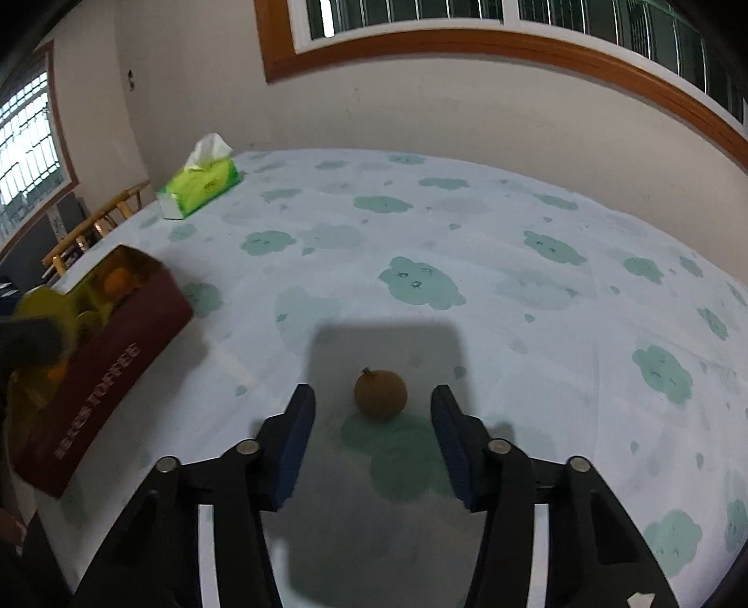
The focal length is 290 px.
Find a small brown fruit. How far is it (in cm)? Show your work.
Location: (379, 394)
Opposite edges: (353, 391), (407, 400)
Size in the image = sqrt((407 - 353)**2 + (400 - 391)**2) = 55 px
Real size ~ 2.5 cm
Distance from the camera = focal length * real size / size in the image = 290 * 2.5 / 55 = 13.2 cm
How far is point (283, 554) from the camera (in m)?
0.09
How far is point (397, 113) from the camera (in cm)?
58.5
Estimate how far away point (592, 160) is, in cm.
39.7
